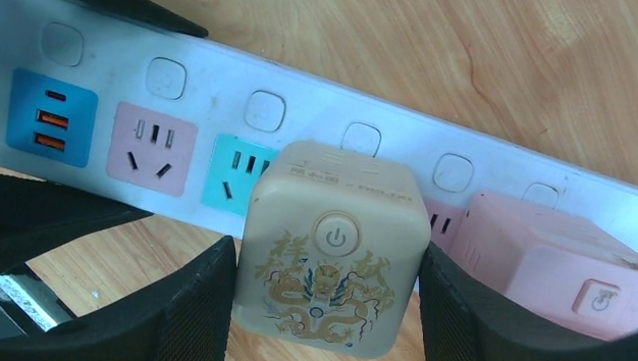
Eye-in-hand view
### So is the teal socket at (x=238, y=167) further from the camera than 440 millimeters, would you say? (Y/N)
N

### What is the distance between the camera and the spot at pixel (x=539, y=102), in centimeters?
20.5 centimeters

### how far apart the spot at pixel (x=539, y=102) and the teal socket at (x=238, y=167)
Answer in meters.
0.144 meters

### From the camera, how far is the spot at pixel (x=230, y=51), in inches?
7.0 inches

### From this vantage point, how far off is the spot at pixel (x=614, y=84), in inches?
7.9 inches

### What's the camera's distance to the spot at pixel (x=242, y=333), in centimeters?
25.1 centimeters

